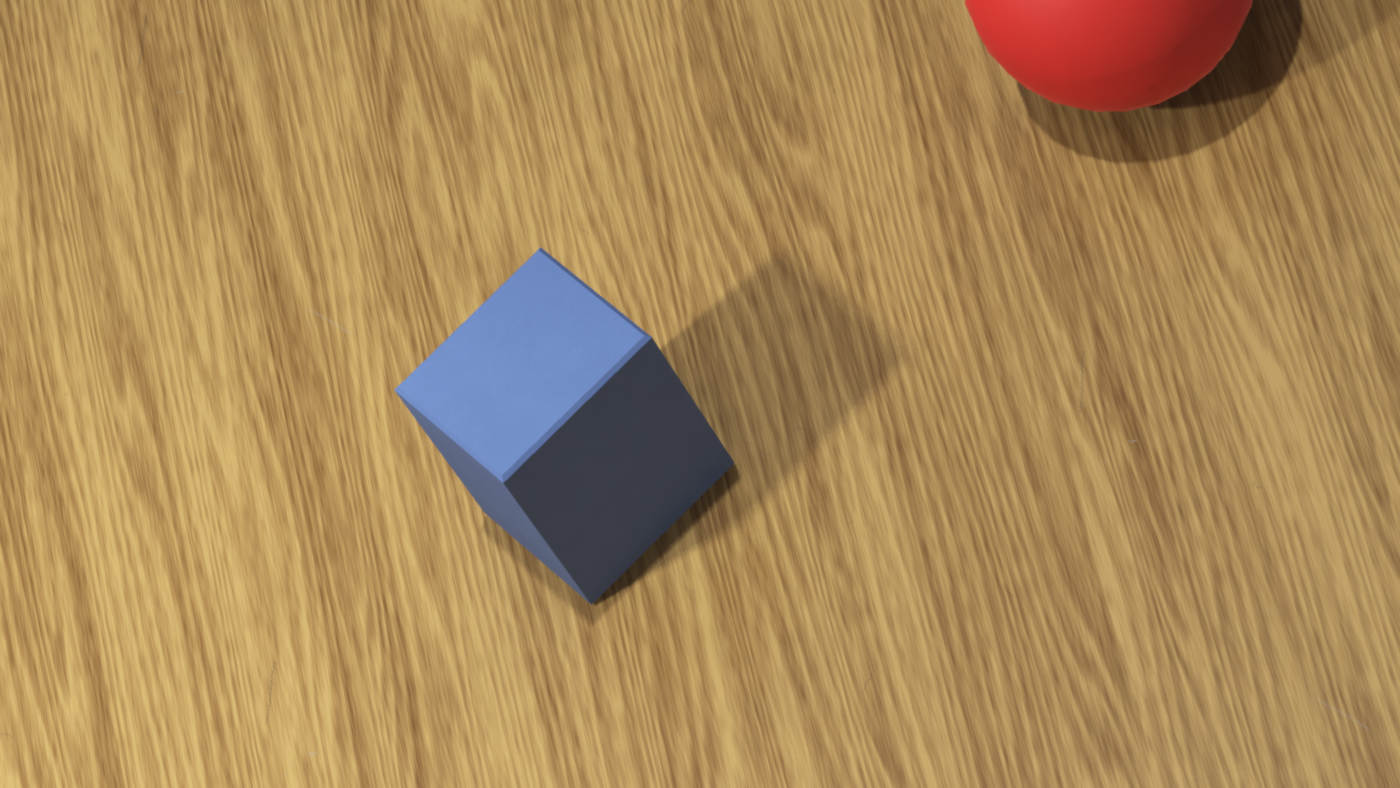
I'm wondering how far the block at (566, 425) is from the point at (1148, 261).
The vector from the point at (1148, 261) to the block at (566, 425) has a length of 0.6 feet.
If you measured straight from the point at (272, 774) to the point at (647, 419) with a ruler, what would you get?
distance from the point at (272, 774) to the point at (647, 419) is roughly 0.5 feet
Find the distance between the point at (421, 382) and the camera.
Measured from the camera, the point at (421, 382) is 5.3 feet away.
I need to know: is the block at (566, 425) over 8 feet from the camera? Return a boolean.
False
